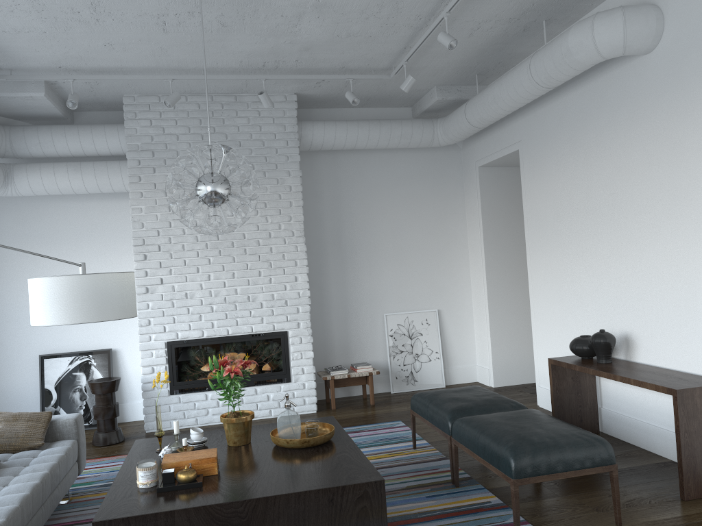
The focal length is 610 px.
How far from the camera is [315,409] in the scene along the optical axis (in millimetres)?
6086

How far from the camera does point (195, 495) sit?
2.84 meters

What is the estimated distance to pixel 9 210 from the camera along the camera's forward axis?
6.09 metres

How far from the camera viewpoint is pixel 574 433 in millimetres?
3212

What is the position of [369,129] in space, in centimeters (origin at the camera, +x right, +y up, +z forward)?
(20, 141, 639)

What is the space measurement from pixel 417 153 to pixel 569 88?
2319mm

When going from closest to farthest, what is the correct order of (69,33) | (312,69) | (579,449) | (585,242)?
(579,449)
(69,33)
(585,242)
(312,69)

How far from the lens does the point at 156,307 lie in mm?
5790

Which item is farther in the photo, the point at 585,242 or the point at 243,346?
the point at 243,346

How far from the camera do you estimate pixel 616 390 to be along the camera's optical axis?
4.57 metres

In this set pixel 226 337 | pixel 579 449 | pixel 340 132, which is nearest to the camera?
pixel 579 449

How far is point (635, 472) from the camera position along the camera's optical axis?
3841 millimetres

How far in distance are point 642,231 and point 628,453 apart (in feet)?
5.07

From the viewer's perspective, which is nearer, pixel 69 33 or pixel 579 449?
pixel 579 449

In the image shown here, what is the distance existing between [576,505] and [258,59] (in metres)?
4.06

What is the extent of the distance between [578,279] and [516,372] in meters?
2.10

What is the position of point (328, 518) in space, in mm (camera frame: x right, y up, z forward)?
(-107, -1189, 2824)

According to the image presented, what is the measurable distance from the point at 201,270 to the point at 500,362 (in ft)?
11.1

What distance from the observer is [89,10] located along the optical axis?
3986 mm

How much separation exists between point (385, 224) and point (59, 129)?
11.3 feet

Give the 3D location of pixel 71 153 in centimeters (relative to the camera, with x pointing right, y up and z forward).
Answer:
(-269, 105, 585)

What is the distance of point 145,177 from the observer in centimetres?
580

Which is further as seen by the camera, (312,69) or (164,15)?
(312,69)
